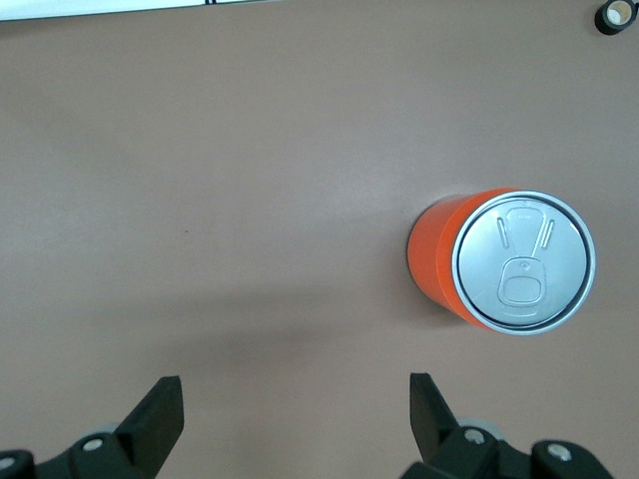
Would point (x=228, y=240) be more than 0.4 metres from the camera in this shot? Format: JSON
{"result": true}
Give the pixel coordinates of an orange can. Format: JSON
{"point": [519, 262]}
